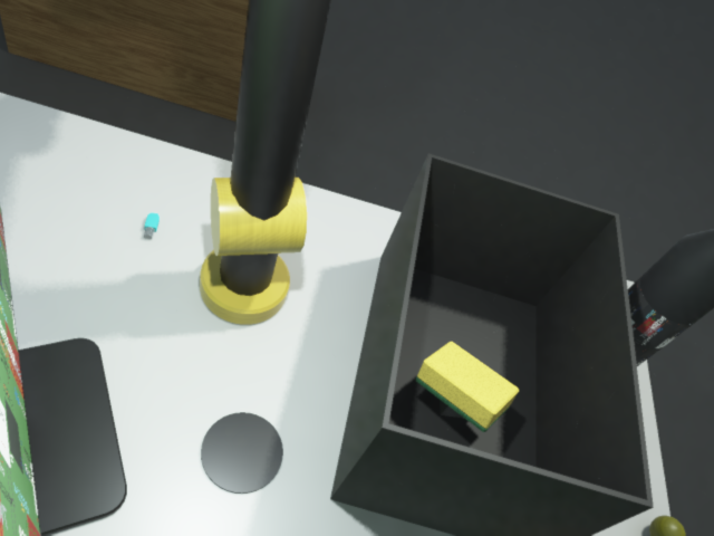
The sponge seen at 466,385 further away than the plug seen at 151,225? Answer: No.
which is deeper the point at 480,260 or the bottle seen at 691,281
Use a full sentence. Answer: Depth comparison of the point at 480,260 and the bottle seen at 691,281: the farther is the point at 480,260.
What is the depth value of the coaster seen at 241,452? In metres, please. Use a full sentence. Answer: The distance from the camera to the coaster seen at 241,452 comes out to 0.723 m.
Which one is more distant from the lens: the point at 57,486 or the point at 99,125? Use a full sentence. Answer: When the point at 57,486 and the point at 99,125 are compared by camera distance, the farther is the point at 99,125.
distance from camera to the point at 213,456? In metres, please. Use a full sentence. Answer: The image puts the point at 213,456 at a depth of 0.713 m.
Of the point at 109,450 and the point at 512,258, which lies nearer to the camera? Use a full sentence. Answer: The nearer to the camera, of the point at 109,450 and the point at 512,258, is the point at 109,450.
